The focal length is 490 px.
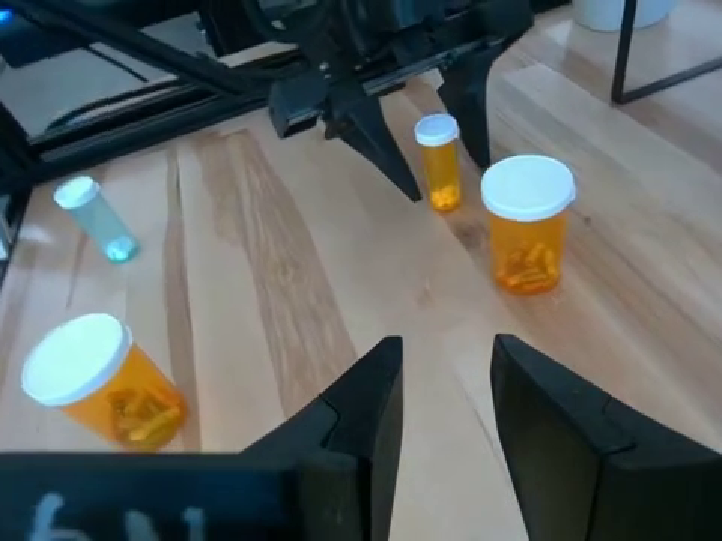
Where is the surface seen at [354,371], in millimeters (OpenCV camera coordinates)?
(-1, 18, 85)

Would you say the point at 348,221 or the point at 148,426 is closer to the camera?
the point at 148,426

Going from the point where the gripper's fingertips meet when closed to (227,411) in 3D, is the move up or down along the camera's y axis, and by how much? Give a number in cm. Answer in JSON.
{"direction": "down", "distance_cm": 5.6}

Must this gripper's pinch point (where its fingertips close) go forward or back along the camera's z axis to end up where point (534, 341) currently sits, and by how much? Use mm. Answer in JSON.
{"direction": "forward", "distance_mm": 140}

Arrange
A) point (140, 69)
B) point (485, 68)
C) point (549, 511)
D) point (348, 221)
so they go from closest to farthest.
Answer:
1. point (549, 511)
2. point (485, 68)
3. point (348, 221)
4. point (140, 69)

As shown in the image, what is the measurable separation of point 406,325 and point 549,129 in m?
0.214

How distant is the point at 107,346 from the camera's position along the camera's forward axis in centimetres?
22.3

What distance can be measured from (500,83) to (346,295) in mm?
276

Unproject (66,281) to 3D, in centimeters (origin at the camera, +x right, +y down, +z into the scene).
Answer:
(-21.8, 0.8, 38.1)

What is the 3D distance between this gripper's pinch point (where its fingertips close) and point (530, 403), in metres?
0.032

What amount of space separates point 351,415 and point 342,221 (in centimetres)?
29.2

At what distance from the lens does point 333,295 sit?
0.306 m

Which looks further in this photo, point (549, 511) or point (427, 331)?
point (427, 331)

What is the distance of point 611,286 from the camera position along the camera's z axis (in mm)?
261

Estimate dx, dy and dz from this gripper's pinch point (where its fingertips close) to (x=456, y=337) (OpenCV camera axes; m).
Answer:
(0.032, 0.018, 0.154)

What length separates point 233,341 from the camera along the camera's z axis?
0.298 m

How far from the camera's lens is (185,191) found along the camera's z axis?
0.433 meters

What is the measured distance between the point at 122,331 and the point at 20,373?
147mm

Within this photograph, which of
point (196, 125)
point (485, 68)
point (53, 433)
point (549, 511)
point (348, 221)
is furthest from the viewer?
point (196, 125)

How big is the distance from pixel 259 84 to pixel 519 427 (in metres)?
0.492

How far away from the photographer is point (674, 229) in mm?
278

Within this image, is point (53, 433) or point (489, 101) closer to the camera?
point (53, 433)

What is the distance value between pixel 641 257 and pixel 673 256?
17 millimetres

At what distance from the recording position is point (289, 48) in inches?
24.17

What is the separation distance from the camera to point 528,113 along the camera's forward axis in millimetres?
400

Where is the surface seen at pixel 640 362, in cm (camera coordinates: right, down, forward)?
(13.6, 4.5, 22.5)

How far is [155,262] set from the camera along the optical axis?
37.2 centimetres
